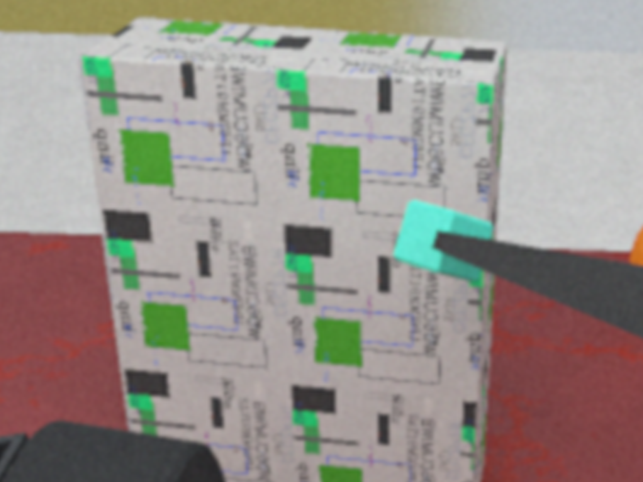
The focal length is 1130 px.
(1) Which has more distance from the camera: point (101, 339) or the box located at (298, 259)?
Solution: point (101, 339)
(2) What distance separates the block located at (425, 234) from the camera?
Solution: 0.371 meters
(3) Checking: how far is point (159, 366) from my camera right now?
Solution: 0.505 meters
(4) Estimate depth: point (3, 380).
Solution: 0.650 meters
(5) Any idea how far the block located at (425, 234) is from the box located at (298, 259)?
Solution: 0.106 meters
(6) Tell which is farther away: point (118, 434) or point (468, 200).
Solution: point (468, 200)
